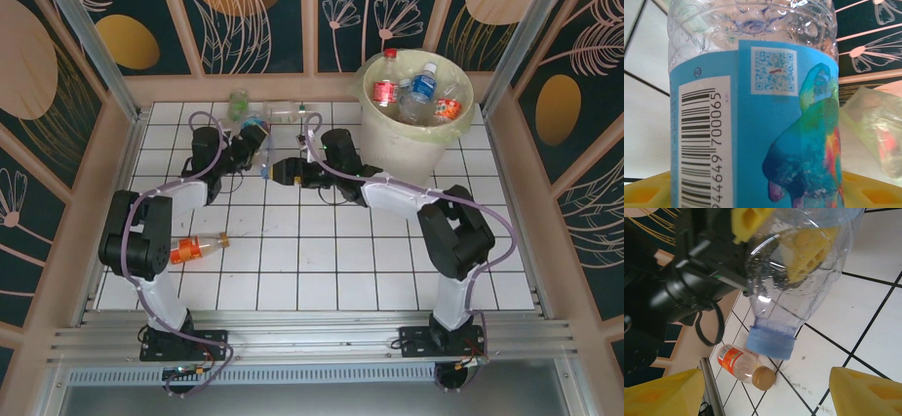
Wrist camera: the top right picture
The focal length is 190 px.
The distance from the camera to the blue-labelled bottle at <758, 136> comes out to 5.7 cm.
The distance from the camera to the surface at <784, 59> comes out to 6.1 cm.
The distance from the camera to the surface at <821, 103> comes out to 6.4 cm.
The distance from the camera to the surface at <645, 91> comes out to 20.2 cm.
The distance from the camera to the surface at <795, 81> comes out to 6.1 cm.
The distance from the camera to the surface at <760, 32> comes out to 6.8 cm.
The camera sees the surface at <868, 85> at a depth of 61.1 cm.
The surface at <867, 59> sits 48.7 cm from the camera.
